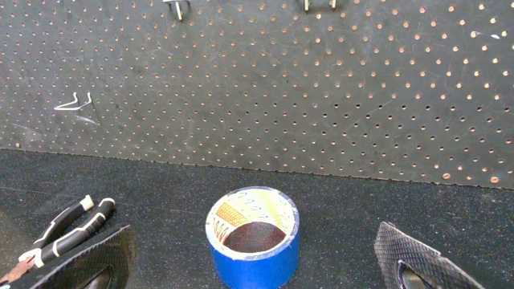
To avoid the pliers near <70, 235>, the gripper should sidestep right.
From the camera's view, relative to the tape roll near <253, 236>, the pliers near <70, 235> is on the left.
